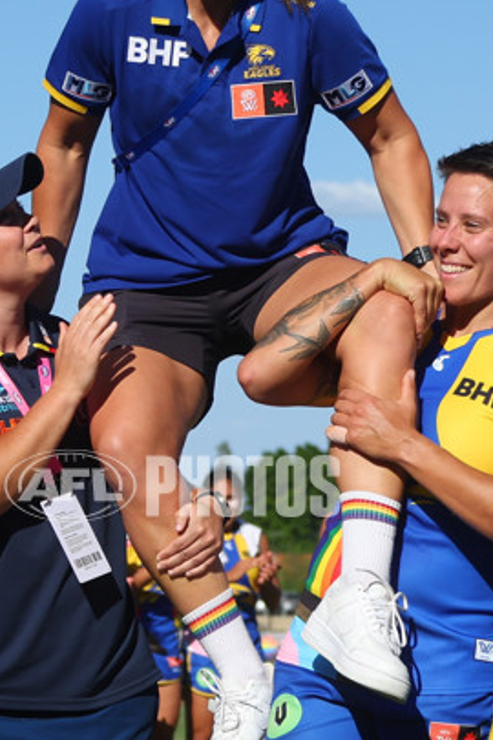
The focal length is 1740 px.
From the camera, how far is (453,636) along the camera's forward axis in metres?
3.95

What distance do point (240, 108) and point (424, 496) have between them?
3.39ft

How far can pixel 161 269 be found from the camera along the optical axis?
4.26 m

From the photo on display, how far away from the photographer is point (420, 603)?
3.97 m

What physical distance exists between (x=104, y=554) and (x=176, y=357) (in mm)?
560

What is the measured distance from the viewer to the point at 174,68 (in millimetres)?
4253

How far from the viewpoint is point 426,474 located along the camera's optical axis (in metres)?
3.82

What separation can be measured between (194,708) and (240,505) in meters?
4.54

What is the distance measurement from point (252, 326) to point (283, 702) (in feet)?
3.06

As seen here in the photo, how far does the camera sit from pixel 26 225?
414 cm

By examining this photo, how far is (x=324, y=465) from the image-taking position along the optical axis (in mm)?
4267

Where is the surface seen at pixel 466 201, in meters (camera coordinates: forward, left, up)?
(4.13, -0.51, 0.39)

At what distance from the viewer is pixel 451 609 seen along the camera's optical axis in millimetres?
3973

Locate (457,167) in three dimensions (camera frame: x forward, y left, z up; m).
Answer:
(4.22, -0.50, 0.48)

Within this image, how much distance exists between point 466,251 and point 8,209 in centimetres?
108

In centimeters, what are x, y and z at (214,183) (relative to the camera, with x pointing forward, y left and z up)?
(424, 8, 45)

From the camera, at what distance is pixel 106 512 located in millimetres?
4094

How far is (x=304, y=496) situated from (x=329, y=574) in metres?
0.35
